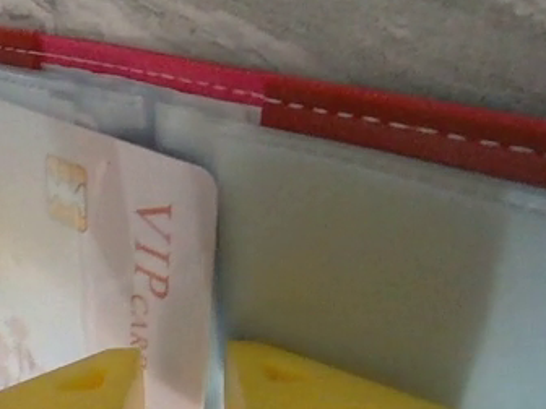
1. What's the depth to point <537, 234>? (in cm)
6.9
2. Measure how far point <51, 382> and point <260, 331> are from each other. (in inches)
1.2
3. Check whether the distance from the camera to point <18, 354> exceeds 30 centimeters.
No
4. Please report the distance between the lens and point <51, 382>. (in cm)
7.8
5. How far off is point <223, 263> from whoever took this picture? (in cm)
9.0
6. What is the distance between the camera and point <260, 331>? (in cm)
9.2
